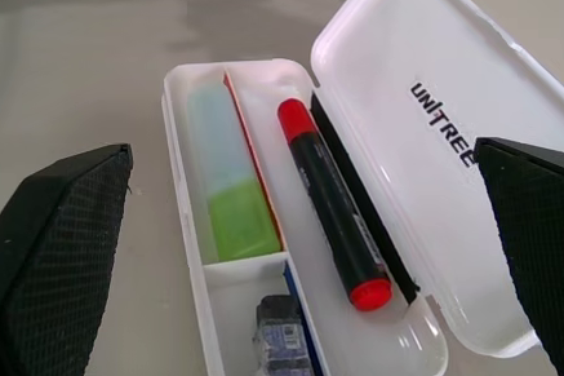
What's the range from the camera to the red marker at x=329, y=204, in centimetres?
24.2 centimetres.
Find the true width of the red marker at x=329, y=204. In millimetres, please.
18 millimetres.
